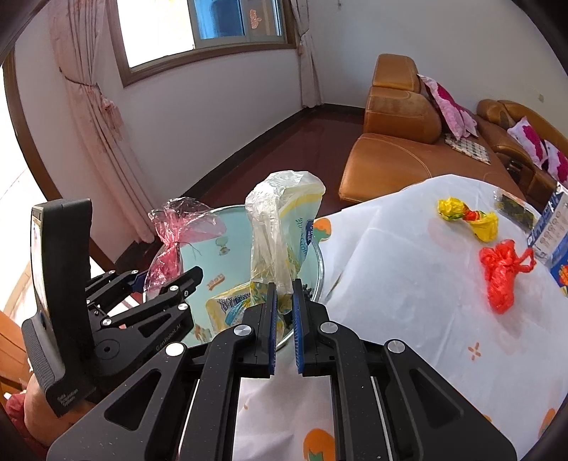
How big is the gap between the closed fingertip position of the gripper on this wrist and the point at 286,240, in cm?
3.3

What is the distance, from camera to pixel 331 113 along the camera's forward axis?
229.3cm

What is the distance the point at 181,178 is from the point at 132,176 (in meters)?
0.44

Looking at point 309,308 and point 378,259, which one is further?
point 378,259

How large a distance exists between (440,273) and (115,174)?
1.05 meters

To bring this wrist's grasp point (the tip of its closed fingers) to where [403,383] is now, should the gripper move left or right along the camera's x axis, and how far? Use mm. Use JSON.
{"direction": "right", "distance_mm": 34}

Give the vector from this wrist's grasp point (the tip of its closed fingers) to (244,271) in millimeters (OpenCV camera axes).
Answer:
(-68, 34, 267)

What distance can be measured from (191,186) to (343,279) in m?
1.30

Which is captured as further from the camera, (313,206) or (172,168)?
(172,168)

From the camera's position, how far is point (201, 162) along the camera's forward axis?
4.276ft

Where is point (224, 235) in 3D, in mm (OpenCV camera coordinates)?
(-90, 4, 341)

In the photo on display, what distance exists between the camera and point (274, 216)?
4.73 inches

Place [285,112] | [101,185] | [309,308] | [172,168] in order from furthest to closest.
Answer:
[285,112]
[172,168]
[101,185]
[309,308]

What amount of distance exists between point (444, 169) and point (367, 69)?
6.050 ft

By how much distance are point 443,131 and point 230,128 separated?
1460 millimetres

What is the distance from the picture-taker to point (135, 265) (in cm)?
100.6

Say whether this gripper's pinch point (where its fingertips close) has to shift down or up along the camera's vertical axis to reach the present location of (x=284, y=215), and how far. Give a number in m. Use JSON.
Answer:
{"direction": "up", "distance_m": 0.046}

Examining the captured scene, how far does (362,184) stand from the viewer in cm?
78.1

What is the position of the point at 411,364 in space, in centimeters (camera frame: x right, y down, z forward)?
(4.2, 4.2, 5.2)

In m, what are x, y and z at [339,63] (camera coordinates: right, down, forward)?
(0.642, -1.875, 1.822)

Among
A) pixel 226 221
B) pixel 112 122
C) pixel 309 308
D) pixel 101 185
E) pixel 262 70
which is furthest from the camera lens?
pixel 262 70

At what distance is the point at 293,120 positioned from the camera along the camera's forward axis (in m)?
2.10

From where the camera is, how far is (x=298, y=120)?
2170 mm

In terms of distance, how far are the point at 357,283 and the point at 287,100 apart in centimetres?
219.9

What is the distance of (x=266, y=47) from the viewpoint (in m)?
1.37

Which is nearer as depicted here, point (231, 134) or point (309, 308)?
point (309, 308)

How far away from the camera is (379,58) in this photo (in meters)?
1.04
